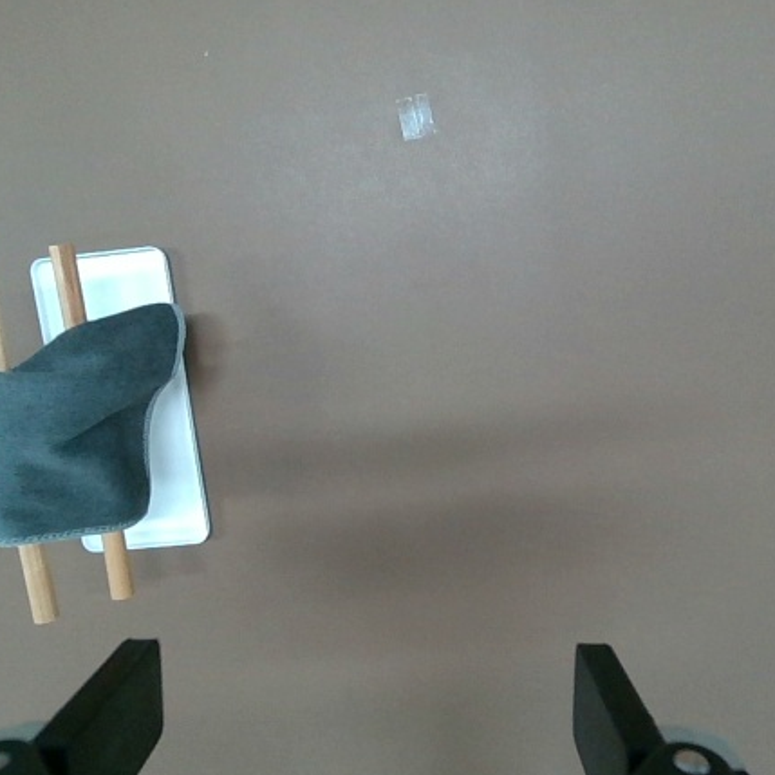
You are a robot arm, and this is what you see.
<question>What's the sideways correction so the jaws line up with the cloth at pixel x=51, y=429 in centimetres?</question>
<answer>21.3 centimeters left</answer>
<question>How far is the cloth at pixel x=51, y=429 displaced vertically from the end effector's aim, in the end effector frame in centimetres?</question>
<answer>1.5 centimeters up</answer>
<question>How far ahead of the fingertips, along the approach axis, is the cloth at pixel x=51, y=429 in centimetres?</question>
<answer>26.4 centimeters</answer>
